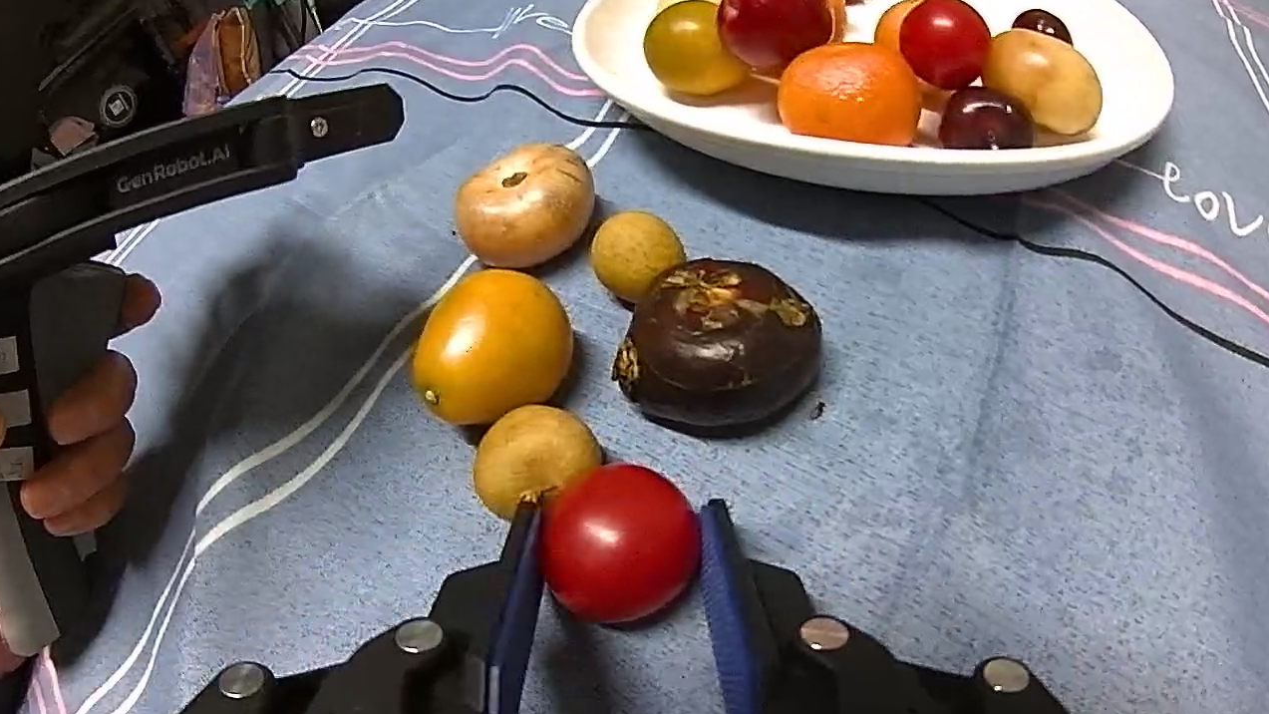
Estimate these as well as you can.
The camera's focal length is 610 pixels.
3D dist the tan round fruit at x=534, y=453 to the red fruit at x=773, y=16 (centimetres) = 14.9
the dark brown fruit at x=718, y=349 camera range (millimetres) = 129
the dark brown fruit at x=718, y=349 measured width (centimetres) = 4.4
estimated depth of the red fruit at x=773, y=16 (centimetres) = 16.7
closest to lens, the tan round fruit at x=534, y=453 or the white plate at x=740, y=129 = tan round fruit
